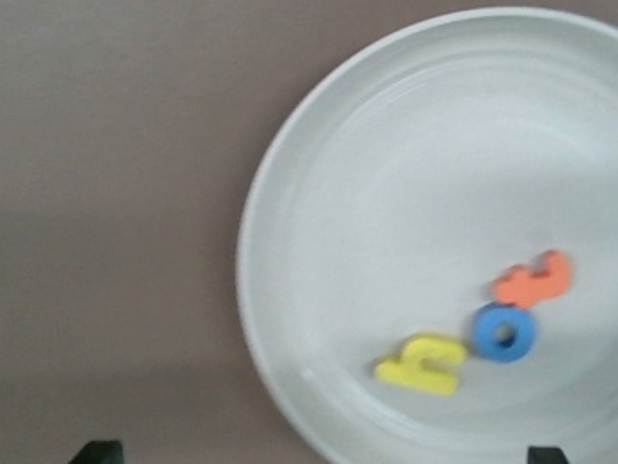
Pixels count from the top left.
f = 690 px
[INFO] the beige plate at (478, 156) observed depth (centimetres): 26.4
